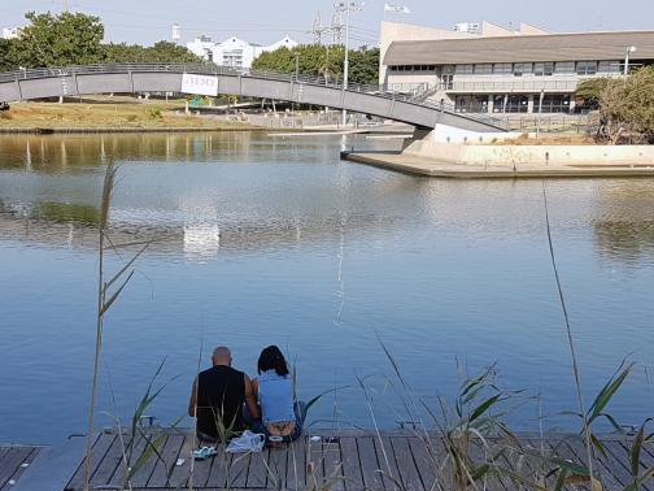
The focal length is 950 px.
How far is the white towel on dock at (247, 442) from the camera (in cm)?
602.7
